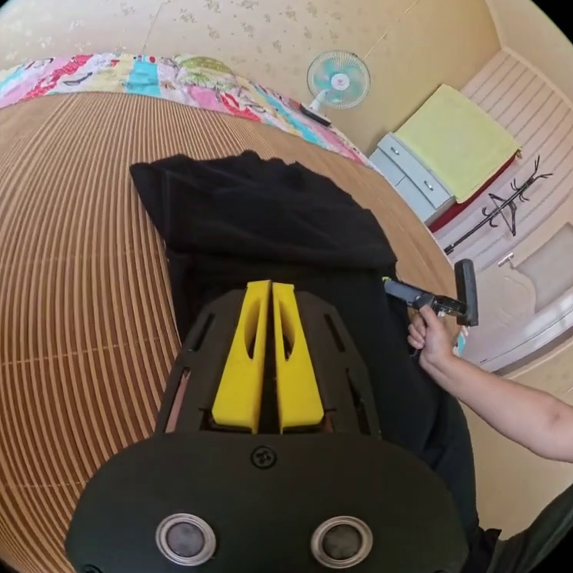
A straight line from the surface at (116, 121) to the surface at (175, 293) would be 0.440 m long.
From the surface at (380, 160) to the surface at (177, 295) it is 2.768 m.
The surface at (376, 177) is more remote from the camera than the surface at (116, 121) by 0.780 m.
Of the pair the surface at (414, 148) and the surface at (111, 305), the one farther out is the surface at (414, 148).
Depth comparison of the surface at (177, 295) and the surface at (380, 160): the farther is the surface at (380, 160).
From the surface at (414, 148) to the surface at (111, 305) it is 2.921 m.
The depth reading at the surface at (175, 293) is 0.203 m.
